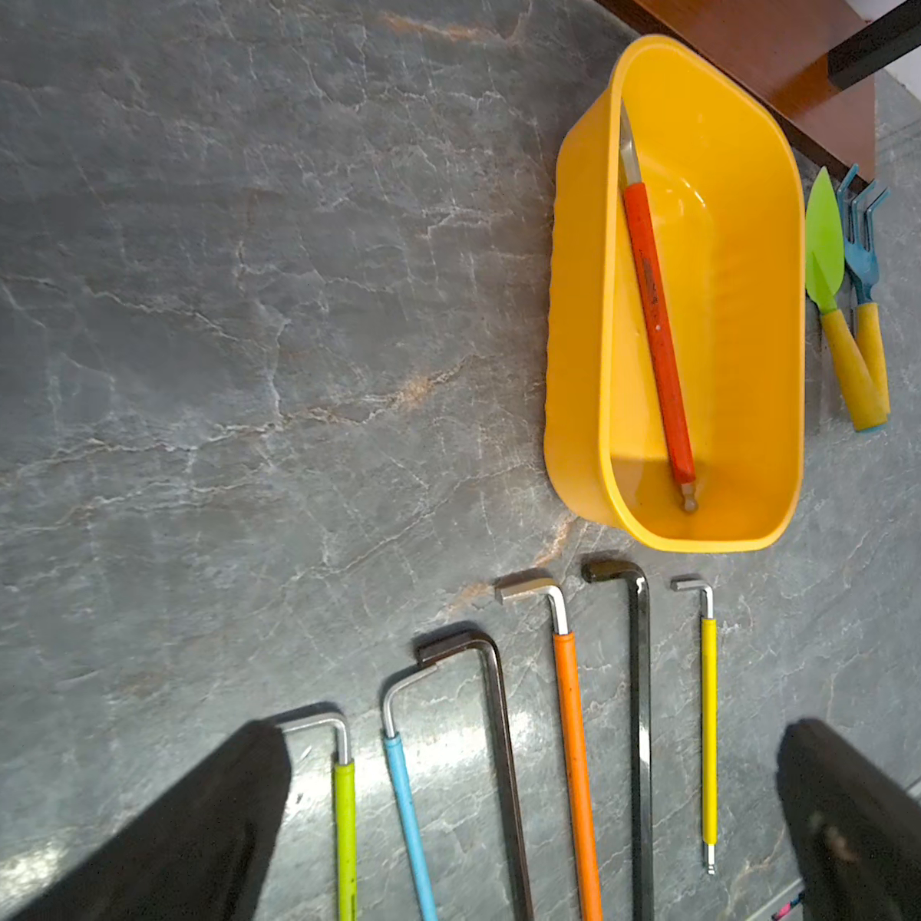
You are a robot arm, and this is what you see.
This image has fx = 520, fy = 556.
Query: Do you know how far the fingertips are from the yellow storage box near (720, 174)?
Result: 13.9 inches
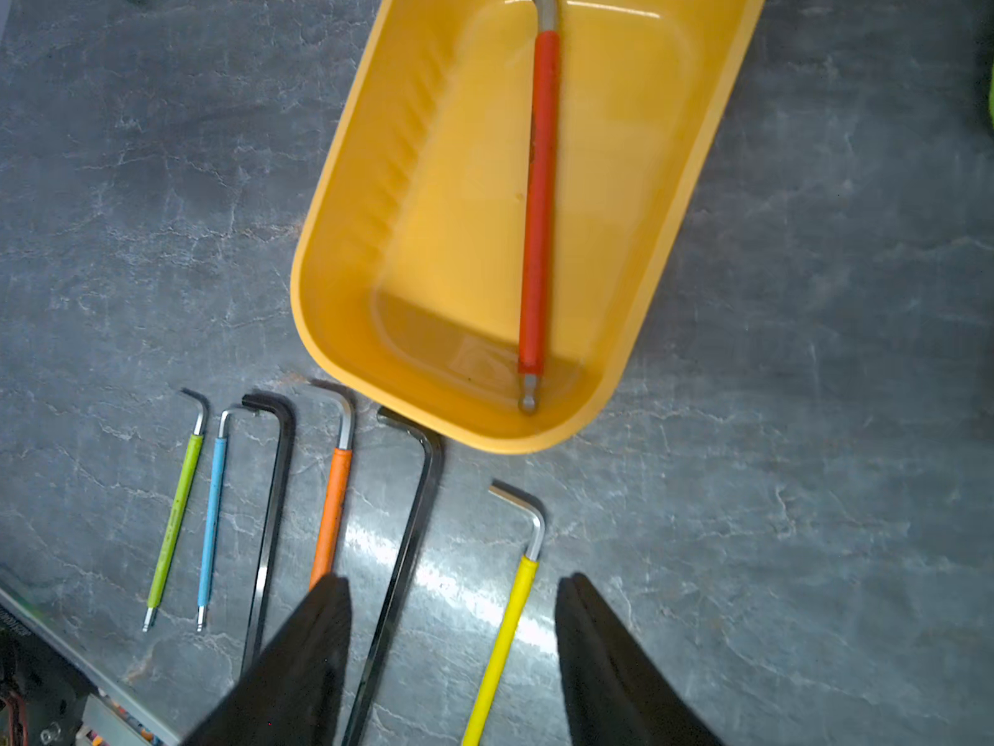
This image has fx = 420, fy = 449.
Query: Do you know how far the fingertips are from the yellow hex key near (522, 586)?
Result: 5.9 inches
